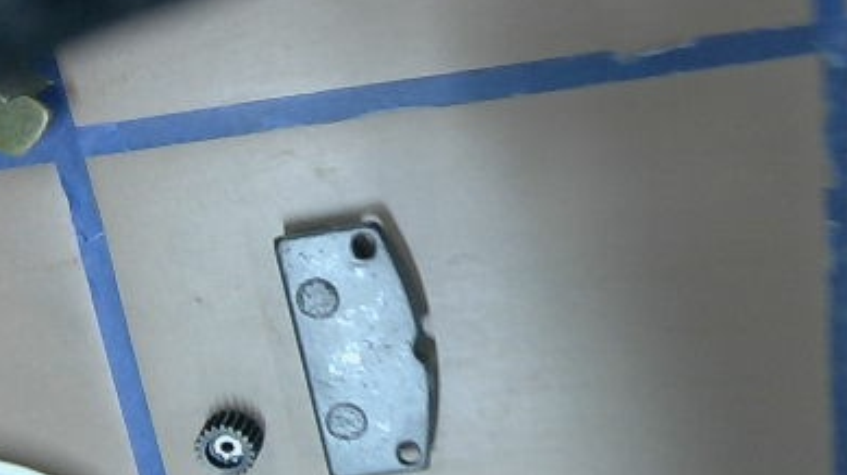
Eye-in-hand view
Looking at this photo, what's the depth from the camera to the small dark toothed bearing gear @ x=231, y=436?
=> Around 0.347 m.
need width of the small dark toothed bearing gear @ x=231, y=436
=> That'd be about 0.021 m.
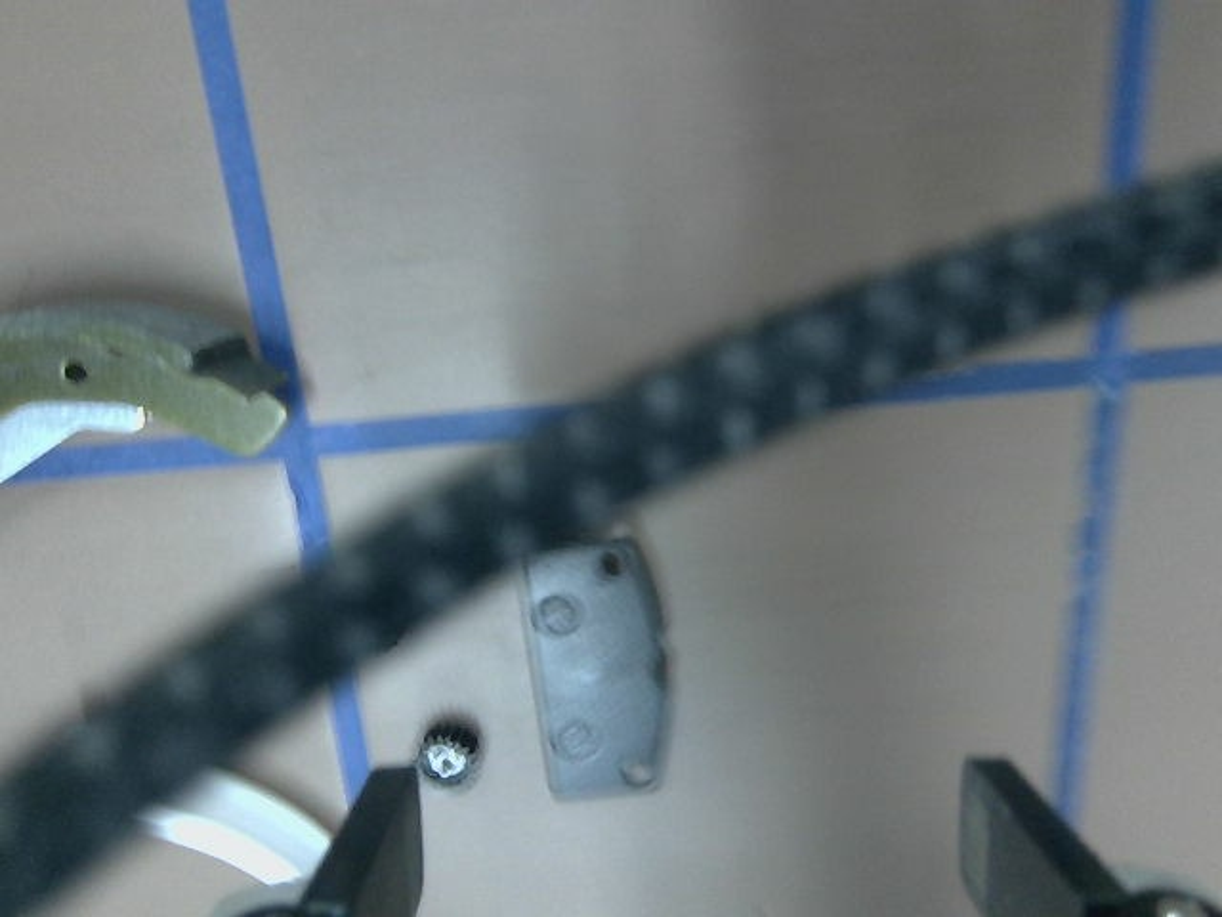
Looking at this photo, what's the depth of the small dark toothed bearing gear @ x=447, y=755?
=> Around 0.291 m.
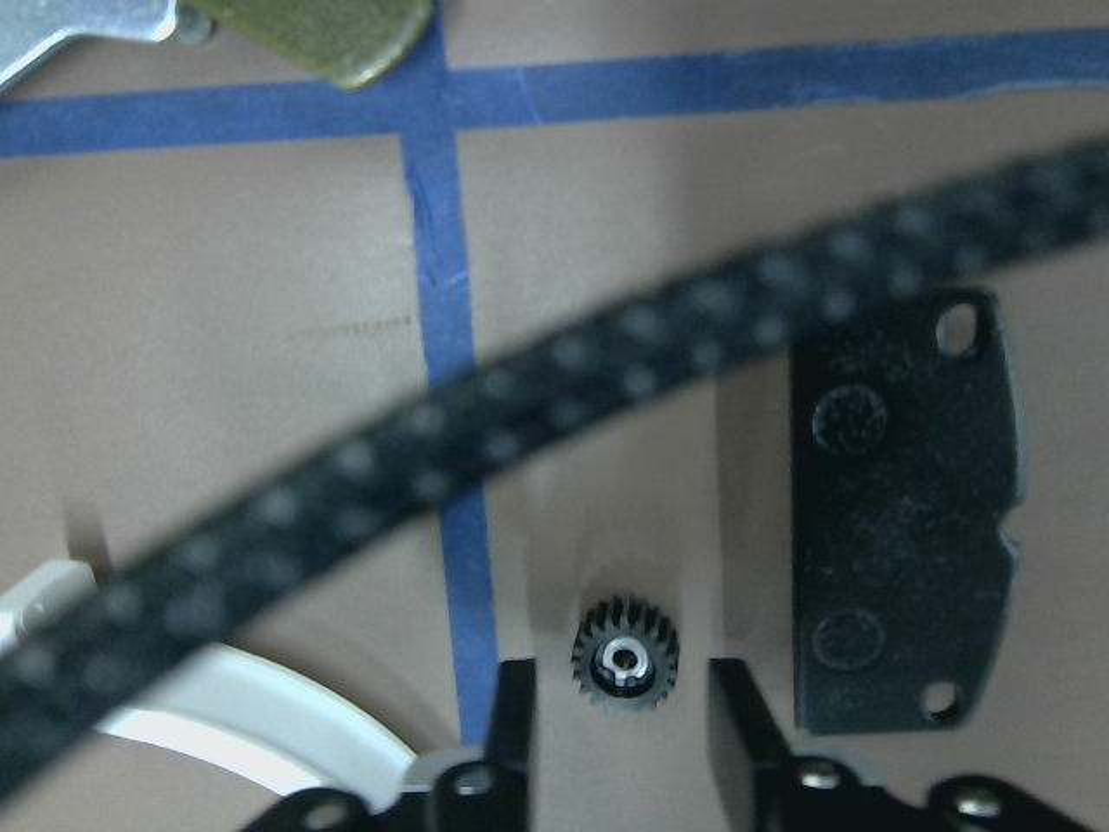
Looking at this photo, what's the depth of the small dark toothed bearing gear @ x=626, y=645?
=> Around 0.165 m.
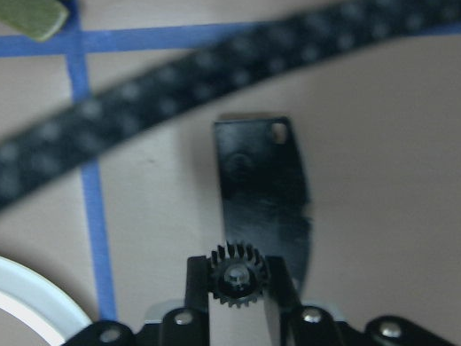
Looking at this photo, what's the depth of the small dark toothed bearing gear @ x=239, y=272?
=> Around 0.144 m.
